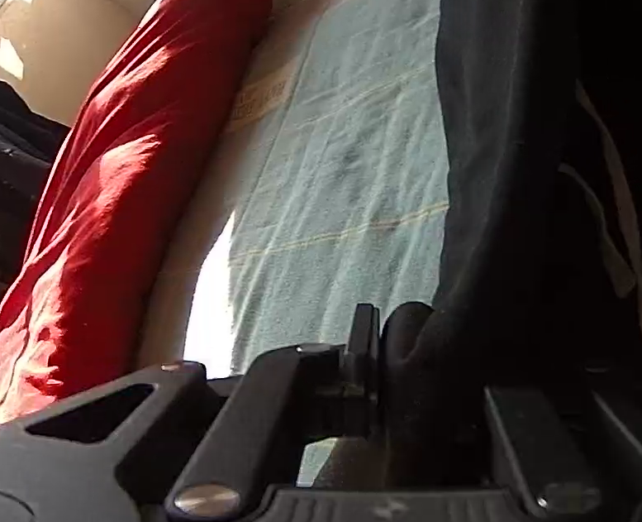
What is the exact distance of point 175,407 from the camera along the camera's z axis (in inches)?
3.43

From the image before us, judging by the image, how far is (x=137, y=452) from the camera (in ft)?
0.244

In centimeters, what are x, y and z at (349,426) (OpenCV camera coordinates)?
(0.5, 3.0, 11.0)

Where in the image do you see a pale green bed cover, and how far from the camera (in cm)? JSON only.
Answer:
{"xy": [339, 144], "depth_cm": 53.9}

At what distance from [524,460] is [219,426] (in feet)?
0.130

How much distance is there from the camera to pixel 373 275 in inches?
16.25

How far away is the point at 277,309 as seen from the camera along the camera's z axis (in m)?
0.488

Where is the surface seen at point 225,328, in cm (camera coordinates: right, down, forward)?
(-8.4, 6.1, 54.0)

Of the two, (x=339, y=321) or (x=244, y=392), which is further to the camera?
(x=339, y=321)

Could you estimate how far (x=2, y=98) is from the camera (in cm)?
180.5

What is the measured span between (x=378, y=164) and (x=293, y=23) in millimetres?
419

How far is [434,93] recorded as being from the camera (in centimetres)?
46.3

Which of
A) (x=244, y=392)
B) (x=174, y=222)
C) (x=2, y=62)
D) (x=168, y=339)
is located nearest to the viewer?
(x=244, y=392)

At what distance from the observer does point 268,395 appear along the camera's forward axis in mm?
91

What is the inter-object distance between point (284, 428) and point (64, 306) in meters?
0.636

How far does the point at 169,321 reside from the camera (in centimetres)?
63.9

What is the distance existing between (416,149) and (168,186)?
37.7 centimetres

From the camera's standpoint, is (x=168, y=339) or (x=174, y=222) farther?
(x=174, y=222)
